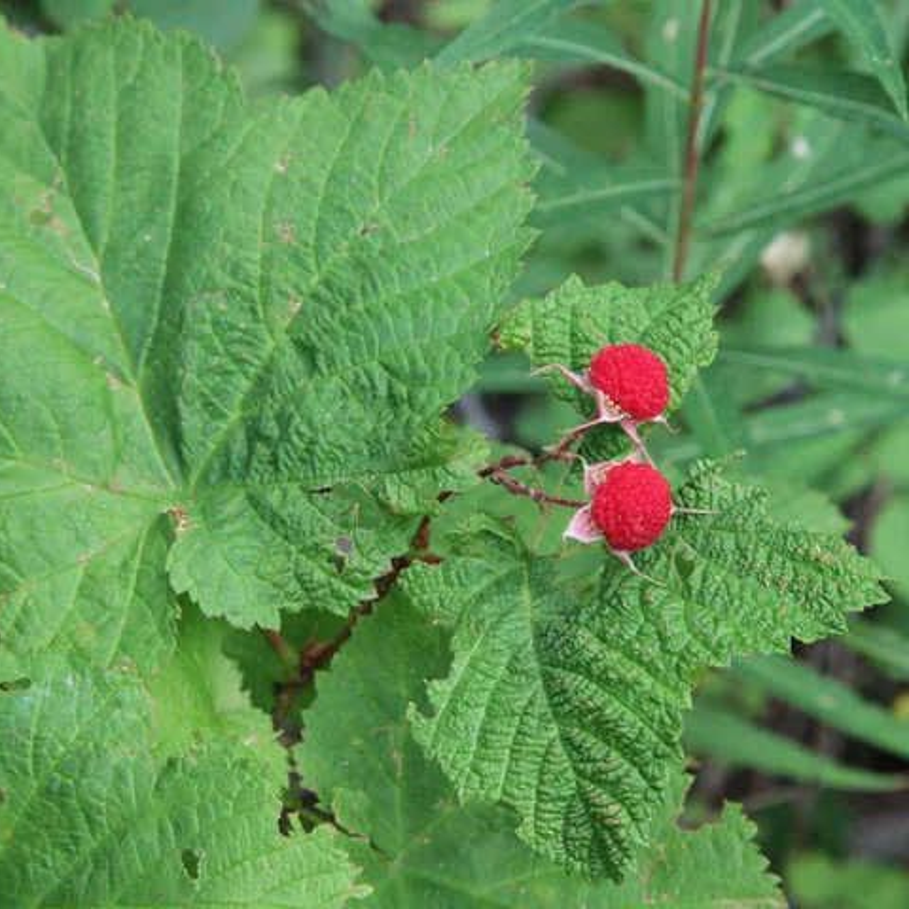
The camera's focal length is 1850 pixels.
[request] In this image, is the berry cluster at pixel (633, 476) over 12 centimetres away from the camera?
[reply] Yes.
[request] Where along the depth axis is the berry stem at pixel (531, 491), counting from the camera?
[reply] 31.7 centimetres.
[request] For this image, determine the depth of the ripe red raspberry at pixel (631, 506).
[reply] 30.0 centimetres.
[request] What is the depth value of the plant branch at pixel (387, 582)?
[reply] 34.0 centimetres.
[request] How far into the scene is the spot at pixel (209, 89), counting from the camera?
[reply] 35.6 centimetres.
[request] What's the distance to the spot at pixel (114, 739) from the camera position?
[reply] 31.5 centimetres.
